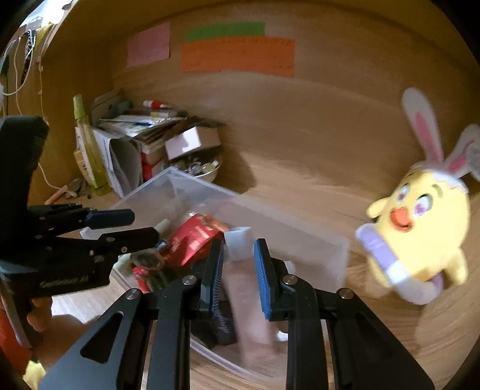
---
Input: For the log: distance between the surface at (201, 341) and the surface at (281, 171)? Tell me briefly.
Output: About 28.6 cm.
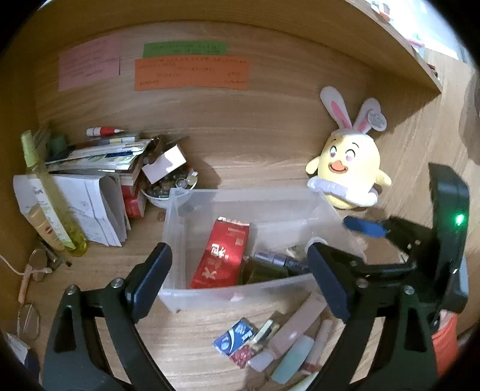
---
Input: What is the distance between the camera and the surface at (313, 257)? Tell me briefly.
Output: Looks like 10.1 cm.
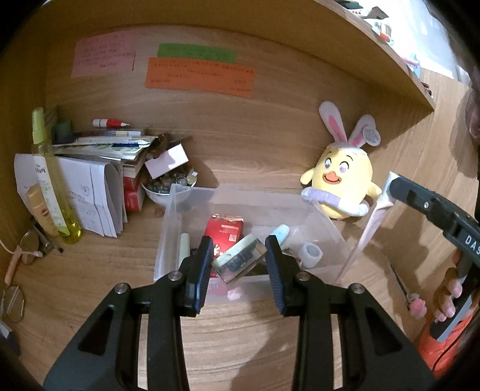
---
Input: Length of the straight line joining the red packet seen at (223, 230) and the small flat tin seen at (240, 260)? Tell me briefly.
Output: roughly 17.8 cm
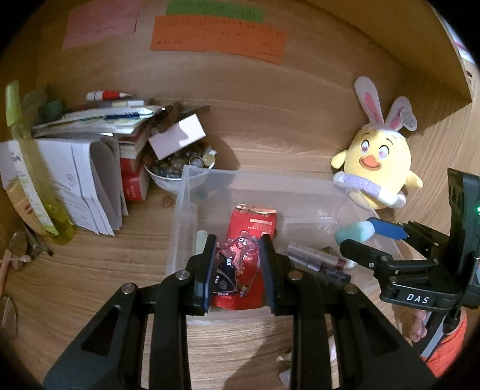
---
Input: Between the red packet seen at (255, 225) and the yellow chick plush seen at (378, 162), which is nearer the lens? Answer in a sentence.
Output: The closer one is the red packet.
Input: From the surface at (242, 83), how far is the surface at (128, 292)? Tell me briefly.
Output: Approximately 30.2 cm.
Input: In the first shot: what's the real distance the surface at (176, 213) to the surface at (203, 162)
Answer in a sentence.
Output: The distance is about 9.5 cm.
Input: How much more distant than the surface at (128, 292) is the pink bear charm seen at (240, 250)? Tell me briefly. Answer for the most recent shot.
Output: Something like 13.6 cm.
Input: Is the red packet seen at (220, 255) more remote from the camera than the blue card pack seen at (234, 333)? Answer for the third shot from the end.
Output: yes
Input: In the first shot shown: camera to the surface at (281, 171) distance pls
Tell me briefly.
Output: 32.1 cm or so.
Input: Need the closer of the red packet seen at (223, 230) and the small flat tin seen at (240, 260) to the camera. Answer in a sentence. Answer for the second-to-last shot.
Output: Pretty sure it's the small flat tin.
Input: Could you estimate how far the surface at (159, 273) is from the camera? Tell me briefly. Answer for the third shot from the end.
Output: 8.9 cm.
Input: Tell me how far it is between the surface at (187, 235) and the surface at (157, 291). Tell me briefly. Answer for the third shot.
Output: Approximately 21.6 cm.
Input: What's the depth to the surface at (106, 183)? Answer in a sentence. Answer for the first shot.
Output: I'd say 33.0 cm.
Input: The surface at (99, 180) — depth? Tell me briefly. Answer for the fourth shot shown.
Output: 14.9 cm or so.
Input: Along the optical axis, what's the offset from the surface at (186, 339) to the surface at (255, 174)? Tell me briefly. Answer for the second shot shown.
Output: By about 27.1 cm.
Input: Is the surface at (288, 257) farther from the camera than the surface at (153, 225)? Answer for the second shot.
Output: no
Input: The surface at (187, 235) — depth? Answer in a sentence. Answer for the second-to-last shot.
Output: That's 27.4 cm.
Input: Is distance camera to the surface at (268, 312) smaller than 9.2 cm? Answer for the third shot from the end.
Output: no
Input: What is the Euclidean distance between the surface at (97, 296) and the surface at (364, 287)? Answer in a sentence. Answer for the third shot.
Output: The distance is about 28.2 cm.
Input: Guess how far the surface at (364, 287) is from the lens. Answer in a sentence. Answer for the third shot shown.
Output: It's 6.1 cm away.
